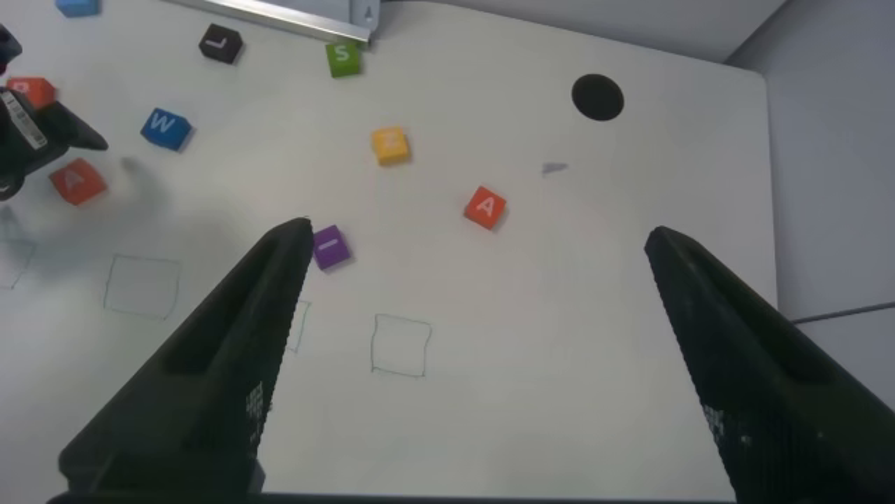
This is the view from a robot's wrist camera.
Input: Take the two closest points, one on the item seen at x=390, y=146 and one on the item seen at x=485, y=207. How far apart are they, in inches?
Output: 3 in
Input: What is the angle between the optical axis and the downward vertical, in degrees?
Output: 18 deg
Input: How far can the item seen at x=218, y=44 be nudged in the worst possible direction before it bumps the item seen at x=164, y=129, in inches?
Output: 3 in
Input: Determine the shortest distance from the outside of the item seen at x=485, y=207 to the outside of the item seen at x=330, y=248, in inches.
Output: 4 in
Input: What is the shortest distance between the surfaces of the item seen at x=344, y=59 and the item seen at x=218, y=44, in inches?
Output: 3 in
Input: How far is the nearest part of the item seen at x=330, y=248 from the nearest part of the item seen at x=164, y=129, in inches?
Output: 6 in
